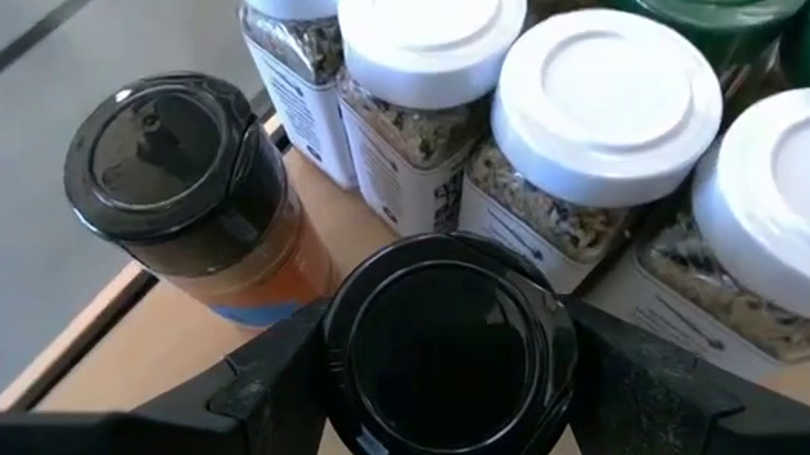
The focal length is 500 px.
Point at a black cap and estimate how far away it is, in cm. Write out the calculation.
Pixel: (452, 334)
Edge pixels: (328, 370), (574, 359)
Apparent size = sqrt((574 - 328)**2 + (370 - 359)**2) = 246 px
Real size ~ 4.1 cm
Distance from the camera = focal length * real size / apparent size = 500 * 4.1 / 246 = 8.3 cm
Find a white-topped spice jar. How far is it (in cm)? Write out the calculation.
Pixel: (608, 97)
Edge pixels: (499, 84), (665, 194)
Apparent size = sqrt((665 - 499)**2 + (194 - 84)**2) = 199 px
Real size ~ 3.9 cm
Distance from the camera = focal length * real size / apparent size = 500 * 3.9 / 199 = 9.8 cm
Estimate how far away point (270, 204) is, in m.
0.114
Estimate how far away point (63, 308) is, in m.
1.116
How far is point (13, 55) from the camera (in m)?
1.452
